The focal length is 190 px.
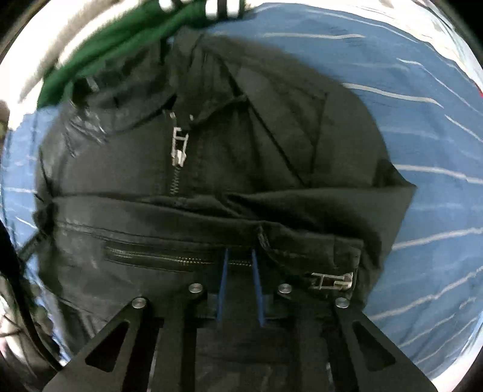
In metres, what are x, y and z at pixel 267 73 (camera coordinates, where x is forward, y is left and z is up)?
(0.123, -0.023, 0.110)

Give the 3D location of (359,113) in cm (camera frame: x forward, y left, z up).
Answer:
(11.9, -10.2, 7.9)

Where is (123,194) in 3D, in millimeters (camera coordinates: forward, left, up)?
(125, 91, 10)

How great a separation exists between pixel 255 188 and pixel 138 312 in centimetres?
10.1

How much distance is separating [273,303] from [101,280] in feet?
0.478

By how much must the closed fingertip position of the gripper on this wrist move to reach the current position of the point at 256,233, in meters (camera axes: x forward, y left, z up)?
(-0.016, -0.009, 0.020)

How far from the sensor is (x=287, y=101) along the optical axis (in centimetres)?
12.3

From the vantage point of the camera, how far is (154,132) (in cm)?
12.8

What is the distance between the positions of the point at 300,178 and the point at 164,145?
103 millimetres

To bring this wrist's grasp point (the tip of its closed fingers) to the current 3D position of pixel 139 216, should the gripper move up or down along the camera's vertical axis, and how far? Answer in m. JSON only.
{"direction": "up", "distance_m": 0.030}

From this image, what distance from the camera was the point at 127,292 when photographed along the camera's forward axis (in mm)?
118

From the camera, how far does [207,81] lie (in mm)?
127

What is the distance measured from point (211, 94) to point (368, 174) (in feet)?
0.453

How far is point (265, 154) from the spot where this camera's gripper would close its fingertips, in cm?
7.5

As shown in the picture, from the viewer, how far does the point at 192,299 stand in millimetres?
66

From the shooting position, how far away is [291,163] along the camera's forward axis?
12.4cm

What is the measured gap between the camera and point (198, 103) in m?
0.127

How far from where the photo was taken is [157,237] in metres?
0.116

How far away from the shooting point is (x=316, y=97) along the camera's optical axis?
121 millimetres

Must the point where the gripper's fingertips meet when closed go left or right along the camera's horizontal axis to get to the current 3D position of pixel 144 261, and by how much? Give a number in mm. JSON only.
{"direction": "left", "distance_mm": 68}

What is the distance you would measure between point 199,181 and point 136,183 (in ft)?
0.166

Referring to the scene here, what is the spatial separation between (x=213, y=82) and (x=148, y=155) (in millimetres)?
79
